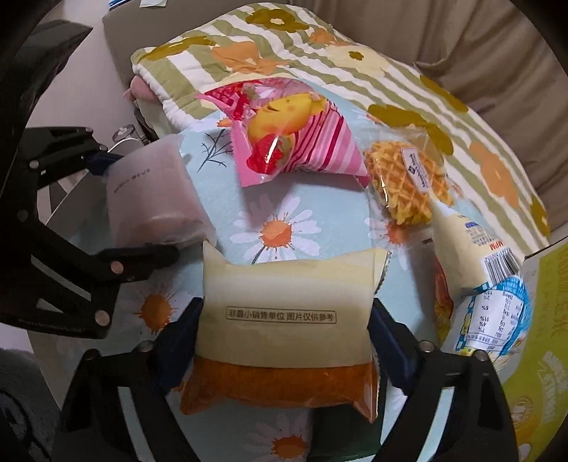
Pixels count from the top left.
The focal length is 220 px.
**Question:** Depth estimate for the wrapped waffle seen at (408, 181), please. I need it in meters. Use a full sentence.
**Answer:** The estimated depth of the wrapped waffle seen at (408, 181) from the camera is 0.144 m.

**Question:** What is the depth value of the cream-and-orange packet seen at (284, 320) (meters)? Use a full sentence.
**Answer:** From where the picture was taken, the cream-and-orange packet seen at (284, 320) is about 0.085 m away.

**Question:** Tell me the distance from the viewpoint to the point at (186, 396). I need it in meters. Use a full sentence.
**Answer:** From the lens, the point at (186, 396) is about 0.077 m away.

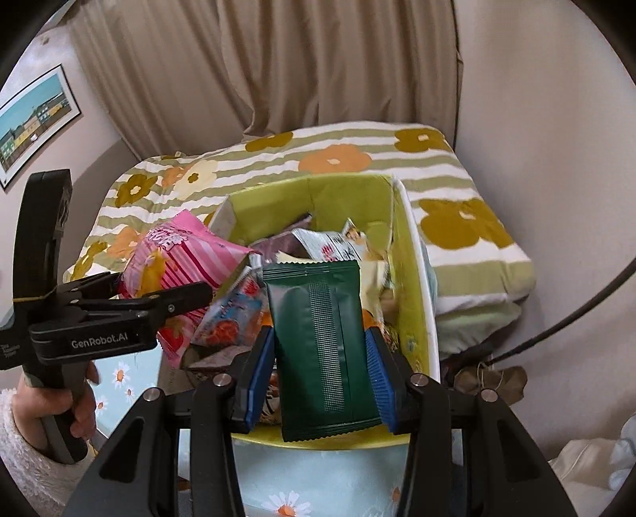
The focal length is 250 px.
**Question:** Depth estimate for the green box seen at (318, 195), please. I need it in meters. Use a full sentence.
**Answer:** The estimated depth of the green box seen at (318, 195) from the camera is 0.340 m.

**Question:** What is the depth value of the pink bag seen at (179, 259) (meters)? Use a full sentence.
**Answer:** From where the picture was taken, the pink bag seen at (179, 259) is about 0.151 m away.

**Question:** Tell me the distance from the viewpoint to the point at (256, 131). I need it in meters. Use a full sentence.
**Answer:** From the lens, the point at (256, 131) is about 1.236 m away.

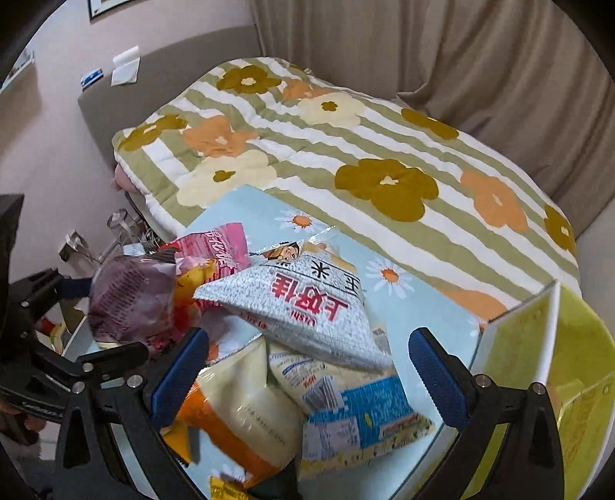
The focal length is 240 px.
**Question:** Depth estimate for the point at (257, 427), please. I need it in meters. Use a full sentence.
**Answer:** The estimated depth of the point at (257, 427) from the camera is 0.126 m.

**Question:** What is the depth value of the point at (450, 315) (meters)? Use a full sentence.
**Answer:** From where the picture was taken, the point at (450, 315) is about 0.237 m away.

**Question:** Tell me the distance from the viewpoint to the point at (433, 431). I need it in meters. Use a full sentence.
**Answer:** From the lens, the point at (433, 431) is about 0.168 m away.

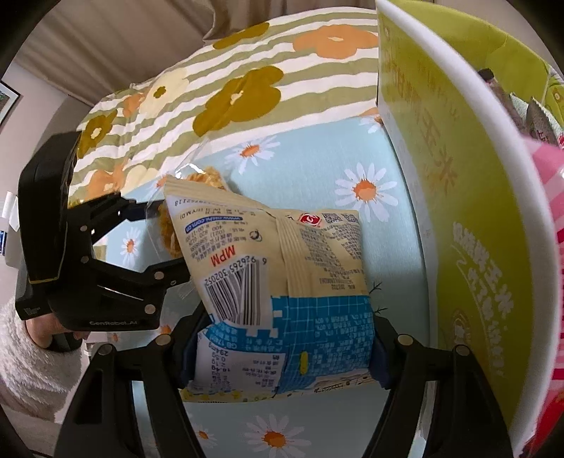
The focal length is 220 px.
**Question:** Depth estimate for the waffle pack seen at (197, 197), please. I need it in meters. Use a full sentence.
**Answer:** The estimated depth of the waffle pack seen at (197, 197) from the camera is 0.096 m.

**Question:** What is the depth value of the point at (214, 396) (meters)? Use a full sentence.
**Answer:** From where the picture was taken, the point at (214, 396) is about 0.075 m away.

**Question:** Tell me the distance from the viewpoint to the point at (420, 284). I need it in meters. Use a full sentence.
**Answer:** From the lens, the point at (420, 284) is about 0.137 m away.

